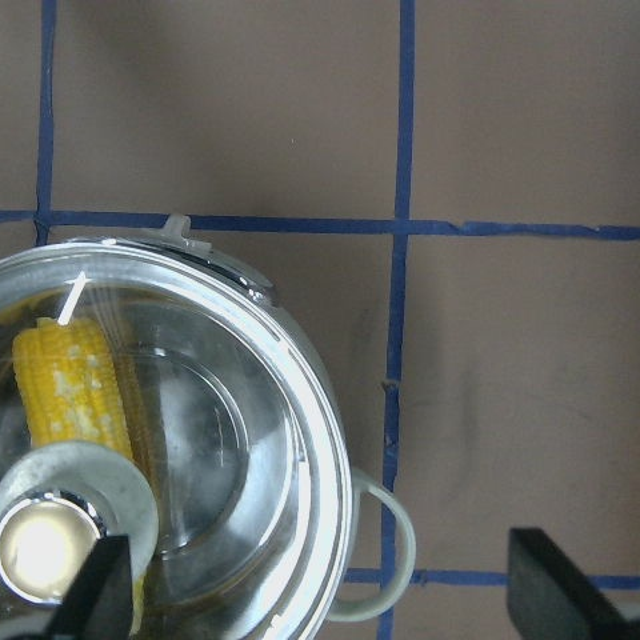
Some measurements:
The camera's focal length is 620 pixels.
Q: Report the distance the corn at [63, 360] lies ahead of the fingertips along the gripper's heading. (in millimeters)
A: 169 mm
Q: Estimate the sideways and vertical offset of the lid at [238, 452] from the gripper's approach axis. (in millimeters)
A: left 32 mm and down 49 mm
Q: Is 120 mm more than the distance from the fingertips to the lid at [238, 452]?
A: no
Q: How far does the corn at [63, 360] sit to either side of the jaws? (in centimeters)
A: left 12.1 cm
